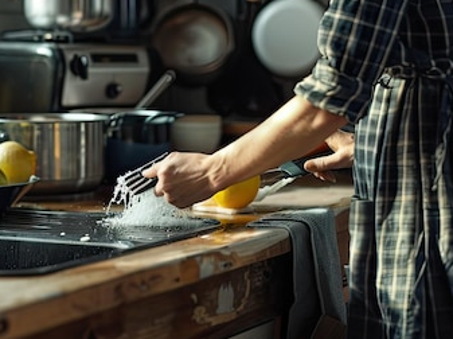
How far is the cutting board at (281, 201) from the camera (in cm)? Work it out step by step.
Opposite edges: (192, 206), (353, 191)
Actual size: about 30.8 cm
Size in the image = sqrt((353 - 192)^2 + (206 - 191)^2) = 162 px
Focal length: about 1320 px
Distance = focal length * actual size / size in the image = 1320 * 30.8 / 162 = 251.0 cm
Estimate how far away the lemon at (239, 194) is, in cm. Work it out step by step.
Opposite edges: (211, 199), (260, 180)
Actual size: about 9.4 cm
Size in the image = sqrt((260 - 211)^2 + (199 - 180)^2) = 53 px
Distance = focal length * actual size / size in the image = 1320 * 9.4 / 53 = 234.1 cm
